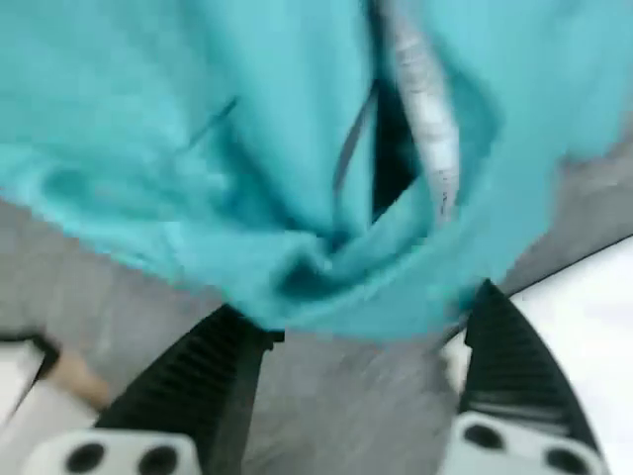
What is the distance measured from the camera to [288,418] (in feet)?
0.718

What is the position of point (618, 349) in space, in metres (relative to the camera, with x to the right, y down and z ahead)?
(0.140, 0.054, 0.205)

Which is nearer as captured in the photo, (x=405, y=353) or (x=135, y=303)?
(x=135, y=303)

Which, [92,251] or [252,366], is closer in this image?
[252,366]

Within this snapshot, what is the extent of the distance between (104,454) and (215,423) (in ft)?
0.063

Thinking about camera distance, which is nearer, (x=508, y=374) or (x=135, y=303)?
(x=508, y=374)

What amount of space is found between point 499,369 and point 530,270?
124 millimetres

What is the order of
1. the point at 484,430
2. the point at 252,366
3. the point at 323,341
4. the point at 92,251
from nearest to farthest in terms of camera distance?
the point at 484,430
the point at 252,366
the point at 92,251
the point at 323,341

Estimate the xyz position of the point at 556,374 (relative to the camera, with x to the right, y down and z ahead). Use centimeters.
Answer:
(4.9, 2.8, 9.0)

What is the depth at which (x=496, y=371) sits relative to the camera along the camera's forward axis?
9.3 cm

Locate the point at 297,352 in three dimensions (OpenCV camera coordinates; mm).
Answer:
(-6, 55, 205)

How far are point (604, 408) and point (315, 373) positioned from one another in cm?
14.2

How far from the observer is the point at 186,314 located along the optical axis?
0.193 m

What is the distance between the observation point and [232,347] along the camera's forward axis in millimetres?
104

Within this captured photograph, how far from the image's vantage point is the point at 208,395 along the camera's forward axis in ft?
0.295

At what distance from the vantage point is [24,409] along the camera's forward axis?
189 millimetres

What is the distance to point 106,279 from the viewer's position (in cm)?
18.3

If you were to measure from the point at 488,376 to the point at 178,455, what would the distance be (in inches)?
2.41

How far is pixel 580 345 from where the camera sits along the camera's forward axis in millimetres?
204

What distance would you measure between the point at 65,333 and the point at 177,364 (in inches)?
4.76

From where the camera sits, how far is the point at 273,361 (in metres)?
0.206

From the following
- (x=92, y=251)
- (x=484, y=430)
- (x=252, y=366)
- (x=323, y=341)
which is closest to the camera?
(x=484, y=430)
